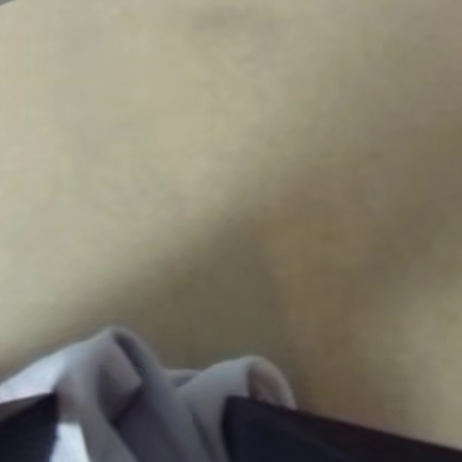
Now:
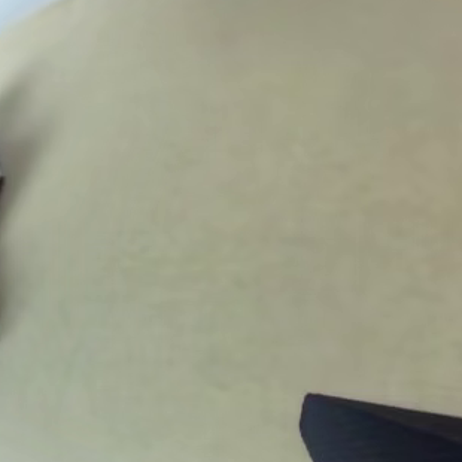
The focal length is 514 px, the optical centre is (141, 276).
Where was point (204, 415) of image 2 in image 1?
out of view
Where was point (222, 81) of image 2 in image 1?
out of view
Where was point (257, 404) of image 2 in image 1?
out of view
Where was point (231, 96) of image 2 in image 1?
out of view
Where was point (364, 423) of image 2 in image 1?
on the gripper
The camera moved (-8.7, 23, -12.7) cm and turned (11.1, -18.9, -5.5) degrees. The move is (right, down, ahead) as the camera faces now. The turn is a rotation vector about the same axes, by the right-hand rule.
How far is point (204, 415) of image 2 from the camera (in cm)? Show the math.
Match in image 1: out of view, so can't triangulate
Depth by eye ~ 24.0 cm
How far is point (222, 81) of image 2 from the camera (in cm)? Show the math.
Match in image 1: out of view, so can't triangulate
Depth by eye ~ 30.3 cm
